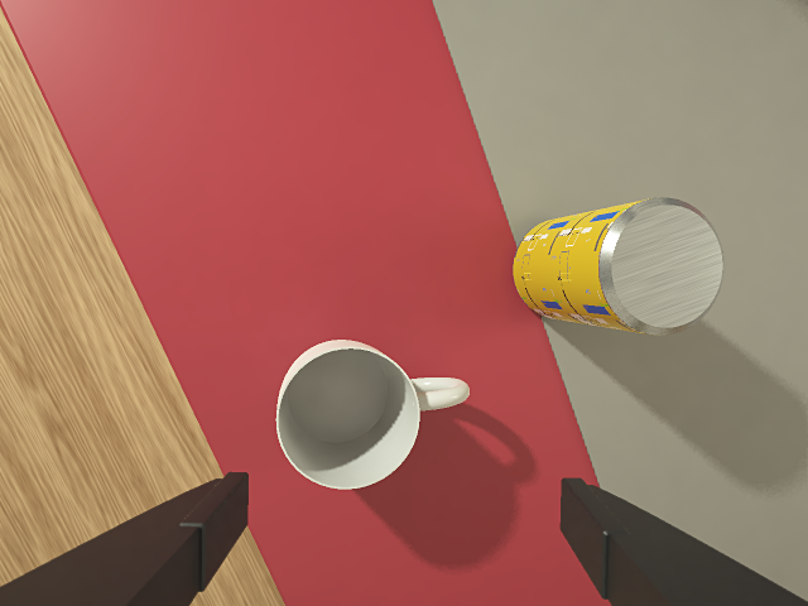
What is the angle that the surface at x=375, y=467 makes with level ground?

89°

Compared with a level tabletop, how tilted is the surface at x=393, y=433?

87°

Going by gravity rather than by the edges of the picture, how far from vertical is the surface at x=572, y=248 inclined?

0°

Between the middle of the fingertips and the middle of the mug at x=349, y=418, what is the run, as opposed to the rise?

2 cm

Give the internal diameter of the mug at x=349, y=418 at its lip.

7 cm

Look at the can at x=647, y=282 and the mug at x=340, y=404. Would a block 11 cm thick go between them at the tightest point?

no

